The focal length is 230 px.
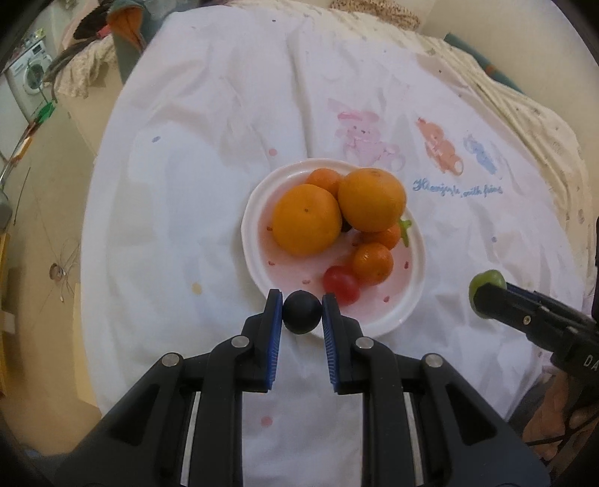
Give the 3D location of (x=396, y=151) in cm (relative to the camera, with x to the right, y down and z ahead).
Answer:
(14.7, -13.6, 31.5)

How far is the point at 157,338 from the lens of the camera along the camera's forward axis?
14.3 cm

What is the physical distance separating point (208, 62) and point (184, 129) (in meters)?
0.170

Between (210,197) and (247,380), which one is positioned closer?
(247,380)

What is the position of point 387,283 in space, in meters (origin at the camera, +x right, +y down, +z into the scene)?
(0.091, 0.046, 0.230)

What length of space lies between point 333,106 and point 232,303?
0.326 metres

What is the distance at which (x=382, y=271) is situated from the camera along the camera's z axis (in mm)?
204

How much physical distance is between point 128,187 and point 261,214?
5.84 inches

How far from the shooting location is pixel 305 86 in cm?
32.0

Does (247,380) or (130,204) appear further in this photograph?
(130,204)

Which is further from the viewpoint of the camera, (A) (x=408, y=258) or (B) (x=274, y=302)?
(A) (x=408, y=258)

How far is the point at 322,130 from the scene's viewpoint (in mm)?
294

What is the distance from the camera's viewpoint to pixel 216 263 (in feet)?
0.617

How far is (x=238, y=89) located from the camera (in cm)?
28.6

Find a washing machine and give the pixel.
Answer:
[32, 77]

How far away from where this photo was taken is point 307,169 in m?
0.245

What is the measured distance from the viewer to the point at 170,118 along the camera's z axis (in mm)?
222

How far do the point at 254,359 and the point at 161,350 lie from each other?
12.1 cm
